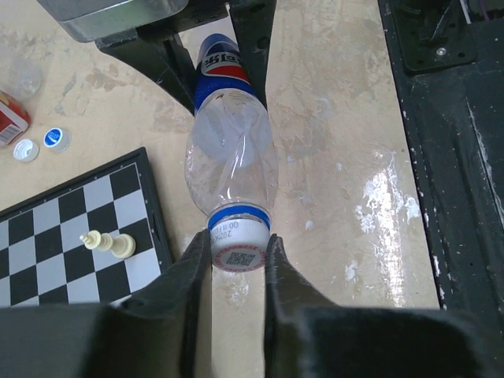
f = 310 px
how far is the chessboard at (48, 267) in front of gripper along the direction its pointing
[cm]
8.3 cm.
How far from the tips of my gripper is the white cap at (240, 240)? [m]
0.018 m.
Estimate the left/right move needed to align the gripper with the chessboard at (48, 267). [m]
0.224 m to the left.
